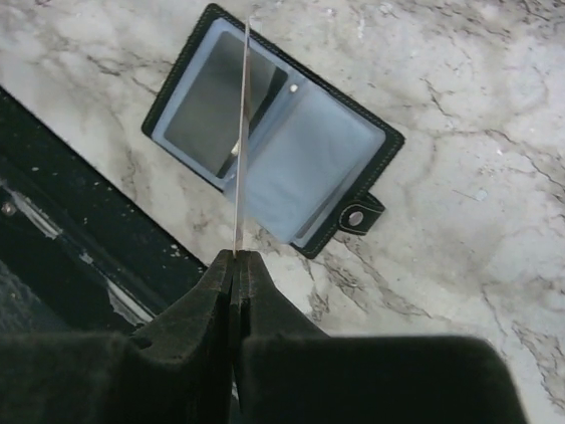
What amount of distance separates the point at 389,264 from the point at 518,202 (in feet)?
0.29

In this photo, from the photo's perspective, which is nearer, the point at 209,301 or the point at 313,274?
the point at 209,301

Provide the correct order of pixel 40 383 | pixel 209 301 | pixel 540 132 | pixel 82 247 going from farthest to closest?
pixel 82 247, pixel 540 132, pixel 209 301, pixel 40 383

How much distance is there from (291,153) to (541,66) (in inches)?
6.09

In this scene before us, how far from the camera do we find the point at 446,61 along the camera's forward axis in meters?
0.27

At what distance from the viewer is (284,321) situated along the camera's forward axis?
8.5 cm

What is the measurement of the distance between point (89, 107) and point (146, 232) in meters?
0.10

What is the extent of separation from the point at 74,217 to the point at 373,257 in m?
0.24

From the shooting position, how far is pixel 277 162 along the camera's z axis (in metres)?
0.29

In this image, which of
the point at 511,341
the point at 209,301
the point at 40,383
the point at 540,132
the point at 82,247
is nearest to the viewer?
the point at 40,383

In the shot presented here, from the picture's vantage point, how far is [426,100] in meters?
0.27

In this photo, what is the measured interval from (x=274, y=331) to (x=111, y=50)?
0.976ft

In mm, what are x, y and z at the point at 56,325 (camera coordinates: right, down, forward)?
(-196, 98, 366)

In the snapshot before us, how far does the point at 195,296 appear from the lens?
98 mm

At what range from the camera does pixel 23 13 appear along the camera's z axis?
31.9 cm

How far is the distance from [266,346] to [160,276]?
323 millimetres

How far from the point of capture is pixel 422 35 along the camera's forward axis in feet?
0.88

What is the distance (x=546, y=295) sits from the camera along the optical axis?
0.28m

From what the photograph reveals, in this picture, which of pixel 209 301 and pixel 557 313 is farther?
pixel 557 313

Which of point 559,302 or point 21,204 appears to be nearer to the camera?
point 559,302

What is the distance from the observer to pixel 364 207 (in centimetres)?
28.8

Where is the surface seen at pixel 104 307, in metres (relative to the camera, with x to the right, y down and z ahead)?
(-0.147, 0.079, 0.352)

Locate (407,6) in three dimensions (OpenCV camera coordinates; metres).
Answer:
(0.076, -0.125, 0.265)
